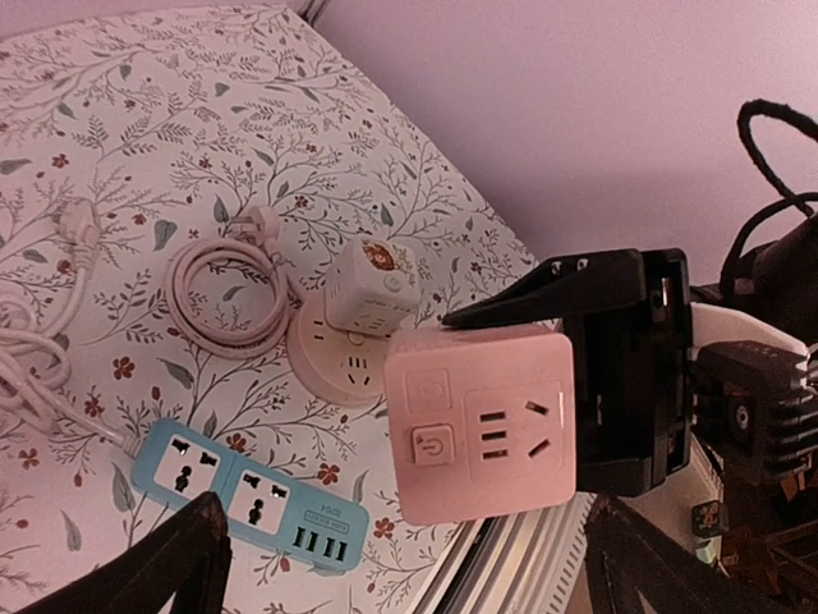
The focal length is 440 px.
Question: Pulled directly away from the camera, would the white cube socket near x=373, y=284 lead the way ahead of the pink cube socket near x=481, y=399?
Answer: yes

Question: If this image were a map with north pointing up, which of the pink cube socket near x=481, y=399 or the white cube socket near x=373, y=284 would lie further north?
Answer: the white cube socket

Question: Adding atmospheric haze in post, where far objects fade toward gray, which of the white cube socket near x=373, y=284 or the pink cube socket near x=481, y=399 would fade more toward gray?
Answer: the white cube socket

